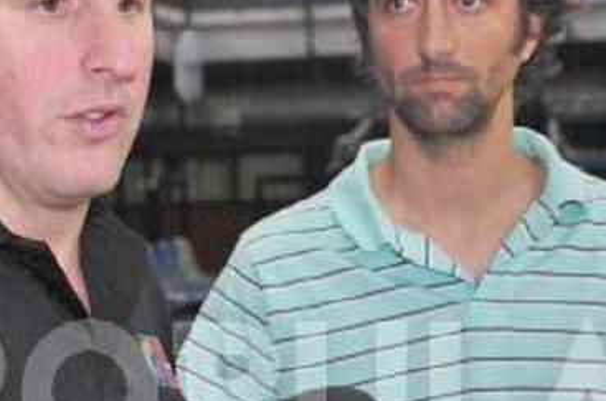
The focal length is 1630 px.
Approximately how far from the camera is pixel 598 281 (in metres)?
2.02

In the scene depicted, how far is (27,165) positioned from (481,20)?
30.6 inches

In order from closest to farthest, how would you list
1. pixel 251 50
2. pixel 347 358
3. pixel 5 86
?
pixel 5 86 → pixel 347 358 → pixel 251 50

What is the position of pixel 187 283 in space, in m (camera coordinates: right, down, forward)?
(-0.93, 0.67, 13.16)

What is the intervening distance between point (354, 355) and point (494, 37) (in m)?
0.43

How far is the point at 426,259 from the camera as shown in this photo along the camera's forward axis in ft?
6.55

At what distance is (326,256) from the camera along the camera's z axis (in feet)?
6.66

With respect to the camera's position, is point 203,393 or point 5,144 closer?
point 5,144

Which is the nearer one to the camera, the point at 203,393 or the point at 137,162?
the point at 203,393

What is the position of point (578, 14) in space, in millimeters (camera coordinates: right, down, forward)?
(403, -273, 2404)

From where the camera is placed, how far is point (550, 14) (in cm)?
218

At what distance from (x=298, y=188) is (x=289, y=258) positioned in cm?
1351

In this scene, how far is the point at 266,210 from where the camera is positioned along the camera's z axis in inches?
615

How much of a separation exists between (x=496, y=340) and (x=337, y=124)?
1238cm

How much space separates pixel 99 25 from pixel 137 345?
1.18 ft

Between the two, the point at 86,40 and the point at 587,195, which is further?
the point at 587,195

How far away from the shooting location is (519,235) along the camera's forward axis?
2034 mm

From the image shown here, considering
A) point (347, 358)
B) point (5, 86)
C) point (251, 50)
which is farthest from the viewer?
point (251, 50)

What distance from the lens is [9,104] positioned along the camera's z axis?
1406 millimetres

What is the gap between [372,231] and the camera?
2.03 metres

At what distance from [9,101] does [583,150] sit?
12.0 metres

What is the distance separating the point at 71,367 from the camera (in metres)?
1.45

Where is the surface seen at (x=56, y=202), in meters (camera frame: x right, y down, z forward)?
(-0.22, 0.00, 1.48)
